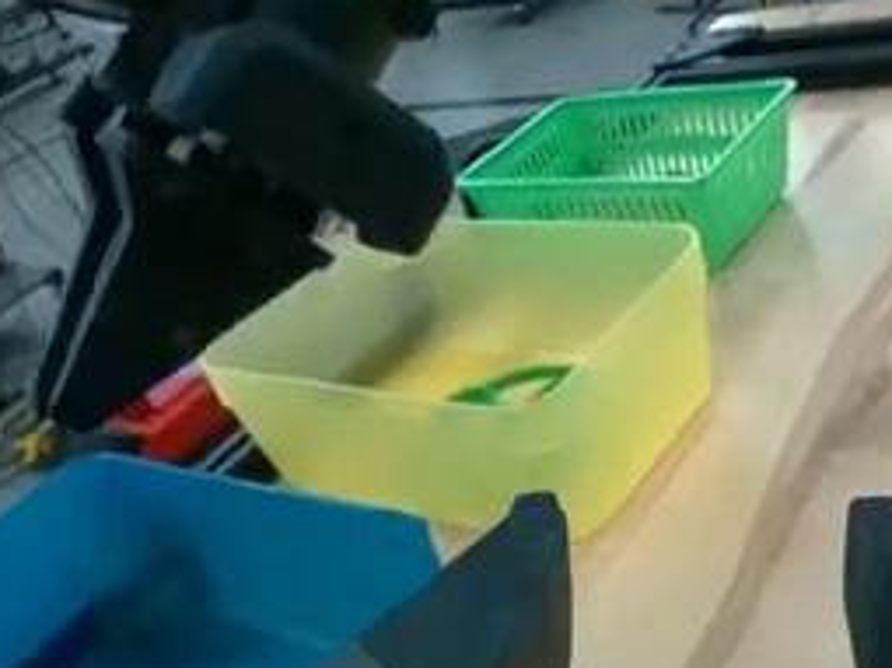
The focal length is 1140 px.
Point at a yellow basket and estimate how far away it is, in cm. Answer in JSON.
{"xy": [393, 337], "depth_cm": 54.7}
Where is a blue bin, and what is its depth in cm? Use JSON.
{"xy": [89, 645], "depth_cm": 41.9}
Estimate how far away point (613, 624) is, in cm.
36.4
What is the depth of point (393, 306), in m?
0.545
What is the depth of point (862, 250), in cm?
52.7
